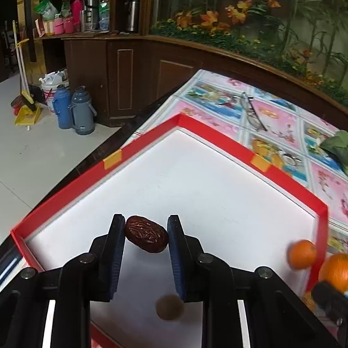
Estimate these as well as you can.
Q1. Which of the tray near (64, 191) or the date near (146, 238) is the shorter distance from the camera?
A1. date

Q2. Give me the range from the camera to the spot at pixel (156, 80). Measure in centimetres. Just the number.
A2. 124.6

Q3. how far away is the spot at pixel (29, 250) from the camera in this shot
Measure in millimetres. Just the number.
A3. 132

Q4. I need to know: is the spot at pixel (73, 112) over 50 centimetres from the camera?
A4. Yes

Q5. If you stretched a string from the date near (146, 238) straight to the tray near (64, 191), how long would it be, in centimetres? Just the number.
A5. 9.1

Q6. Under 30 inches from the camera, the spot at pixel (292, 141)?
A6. Yes

